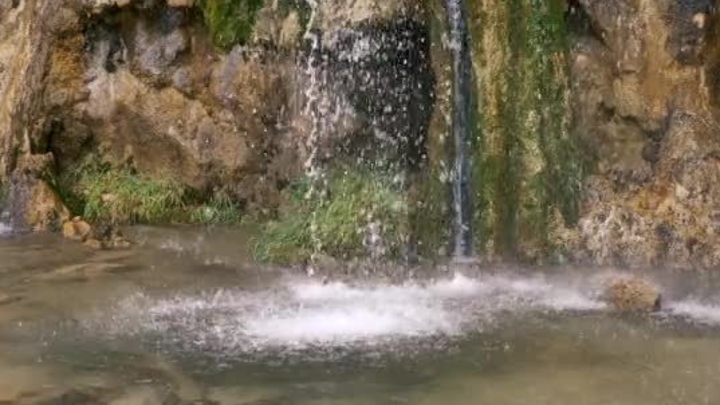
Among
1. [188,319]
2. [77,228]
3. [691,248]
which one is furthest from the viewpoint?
[77,228]

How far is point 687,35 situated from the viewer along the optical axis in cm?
876

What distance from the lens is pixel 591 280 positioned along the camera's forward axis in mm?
8309

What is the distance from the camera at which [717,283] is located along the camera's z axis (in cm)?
816

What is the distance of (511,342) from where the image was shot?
6.58m

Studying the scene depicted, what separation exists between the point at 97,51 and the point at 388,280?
4.67m

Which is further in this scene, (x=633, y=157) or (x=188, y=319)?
(x=633, y=157)

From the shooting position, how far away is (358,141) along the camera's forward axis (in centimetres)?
958

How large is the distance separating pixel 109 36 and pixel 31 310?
14.9 ft

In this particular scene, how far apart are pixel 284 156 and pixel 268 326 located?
3.86 metres

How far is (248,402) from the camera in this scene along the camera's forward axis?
554cm

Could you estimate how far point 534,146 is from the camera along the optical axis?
9.09m

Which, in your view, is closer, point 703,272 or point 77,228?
point 703,272

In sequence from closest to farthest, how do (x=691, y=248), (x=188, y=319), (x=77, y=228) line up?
(x=188, y=319), (x=691, y=248), (x=77, y=228)

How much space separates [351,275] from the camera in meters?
8.71

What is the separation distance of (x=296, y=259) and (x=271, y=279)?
65 centimetres

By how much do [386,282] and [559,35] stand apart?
2.59 meters

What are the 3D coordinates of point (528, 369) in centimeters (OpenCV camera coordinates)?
(93, 92, 606)

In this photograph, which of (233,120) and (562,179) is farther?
(233,120)

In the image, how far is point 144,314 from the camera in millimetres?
7414

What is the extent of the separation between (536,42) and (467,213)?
1545 millimetres

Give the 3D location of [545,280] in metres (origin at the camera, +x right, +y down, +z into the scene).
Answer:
(1.41, 0.60, 8.35)

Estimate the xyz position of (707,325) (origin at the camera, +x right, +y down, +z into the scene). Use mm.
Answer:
(2225, 786, 7003)
